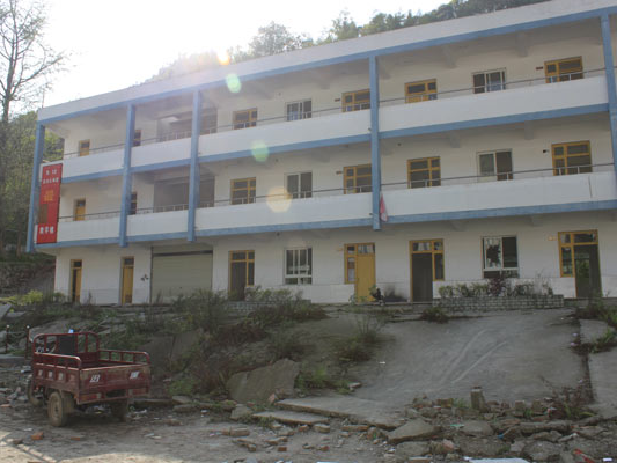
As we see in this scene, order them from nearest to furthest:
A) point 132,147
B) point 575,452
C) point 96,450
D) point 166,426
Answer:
1. point 575,452
2. point 96,450
3. point 166,426
4. point 132,147

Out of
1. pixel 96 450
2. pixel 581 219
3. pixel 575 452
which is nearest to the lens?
pixel 575 452

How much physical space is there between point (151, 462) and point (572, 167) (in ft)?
55.3

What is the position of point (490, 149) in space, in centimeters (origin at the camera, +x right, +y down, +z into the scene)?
(711, -320, 2079)

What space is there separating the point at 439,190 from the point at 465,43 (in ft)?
19.9

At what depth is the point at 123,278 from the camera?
1072 inches

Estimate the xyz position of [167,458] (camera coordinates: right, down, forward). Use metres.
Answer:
(-1.91, 3.07, 7.07)

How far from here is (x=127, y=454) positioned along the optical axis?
7.35 m

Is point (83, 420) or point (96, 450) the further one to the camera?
point (83, 420)

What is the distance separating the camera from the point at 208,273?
82.7 ft

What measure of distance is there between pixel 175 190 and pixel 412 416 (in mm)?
21562

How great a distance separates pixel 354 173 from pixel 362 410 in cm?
1490

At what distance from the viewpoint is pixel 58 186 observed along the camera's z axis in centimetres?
2821

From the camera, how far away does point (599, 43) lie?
19935mm

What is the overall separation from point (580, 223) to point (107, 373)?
55.0ft

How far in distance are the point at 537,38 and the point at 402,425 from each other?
1759 cm

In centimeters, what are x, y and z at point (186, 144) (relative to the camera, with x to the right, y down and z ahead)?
(-574, -412, 2476)

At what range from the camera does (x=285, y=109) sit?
24748 mm

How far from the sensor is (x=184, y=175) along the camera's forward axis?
26500mm

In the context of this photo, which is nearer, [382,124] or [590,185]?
[590,185]

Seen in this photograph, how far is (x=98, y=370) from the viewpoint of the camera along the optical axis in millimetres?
9198

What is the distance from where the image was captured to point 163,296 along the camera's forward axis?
26027 mm

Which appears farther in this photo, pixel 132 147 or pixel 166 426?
pixel 132 147
